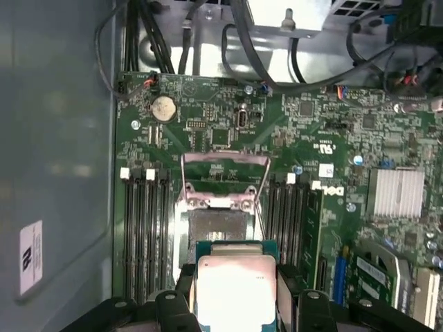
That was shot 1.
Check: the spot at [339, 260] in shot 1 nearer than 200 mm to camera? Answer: No.
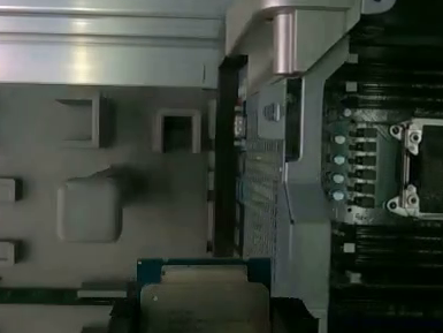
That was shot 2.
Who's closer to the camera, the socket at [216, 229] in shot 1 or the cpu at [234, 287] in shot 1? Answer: cpu
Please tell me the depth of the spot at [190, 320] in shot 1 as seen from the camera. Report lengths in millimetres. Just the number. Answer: 90
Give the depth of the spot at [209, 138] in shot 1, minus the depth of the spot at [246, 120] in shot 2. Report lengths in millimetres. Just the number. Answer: -64
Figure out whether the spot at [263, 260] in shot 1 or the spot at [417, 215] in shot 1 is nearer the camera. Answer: spot at [263, 260] in shot 1
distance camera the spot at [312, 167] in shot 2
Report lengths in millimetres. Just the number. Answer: 209
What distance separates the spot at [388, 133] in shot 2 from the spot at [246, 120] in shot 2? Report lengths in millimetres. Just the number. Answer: 121
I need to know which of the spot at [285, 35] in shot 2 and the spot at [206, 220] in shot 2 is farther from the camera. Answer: spot at [206, 220] in shot 2
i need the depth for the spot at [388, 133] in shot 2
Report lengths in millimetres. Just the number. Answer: 356
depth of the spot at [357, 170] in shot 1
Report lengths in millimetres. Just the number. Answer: 246
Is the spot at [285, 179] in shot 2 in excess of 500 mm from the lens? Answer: No.
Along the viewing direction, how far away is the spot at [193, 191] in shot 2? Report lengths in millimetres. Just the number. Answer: 346
